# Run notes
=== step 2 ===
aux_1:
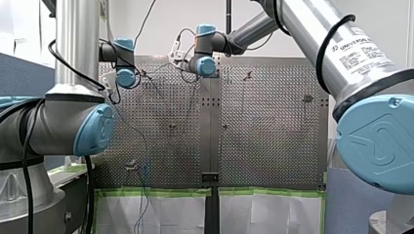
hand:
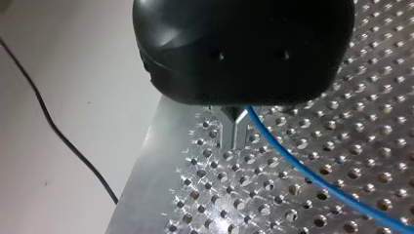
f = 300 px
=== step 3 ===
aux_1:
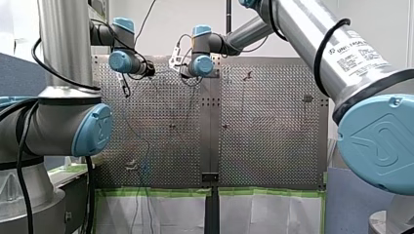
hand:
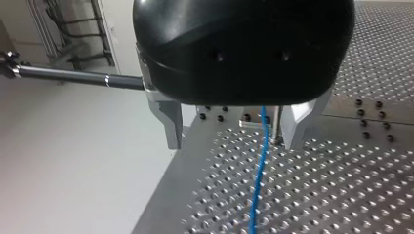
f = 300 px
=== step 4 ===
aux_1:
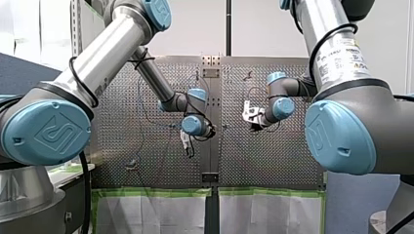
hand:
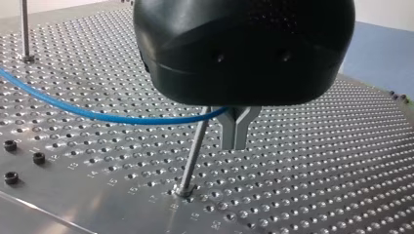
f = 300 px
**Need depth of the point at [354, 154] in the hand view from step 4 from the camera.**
0.444 m

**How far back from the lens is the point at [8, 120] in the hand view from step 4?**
0.301 m

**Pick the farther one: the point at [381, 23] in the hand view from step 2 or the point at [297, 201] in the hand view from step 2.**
The point at [381, 23] in the hand view from step 2

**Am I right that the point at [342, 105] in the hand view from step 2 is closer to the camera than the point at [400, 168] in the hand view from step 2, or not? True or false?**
False

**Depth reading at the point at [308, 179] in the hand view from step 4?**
0.357 m

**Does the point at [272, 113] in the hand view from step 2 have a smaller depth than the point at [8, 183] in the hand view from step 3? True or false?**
True

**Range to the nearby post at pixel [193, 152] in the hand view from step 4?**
0.260 m

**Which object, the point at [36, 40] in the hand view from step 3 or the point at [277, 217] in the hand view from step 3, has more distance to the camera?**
The point at [36, 40] in the hand view from step 3

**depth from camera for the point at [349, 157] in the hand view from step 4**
0.433 m

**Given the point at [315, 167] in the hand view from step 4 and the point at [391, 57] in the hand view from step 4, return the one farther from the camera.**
The point at [391, 57] in the hand view from step 4

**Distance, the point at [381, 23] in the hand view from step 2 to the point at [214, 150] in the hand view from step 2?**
0.201 m

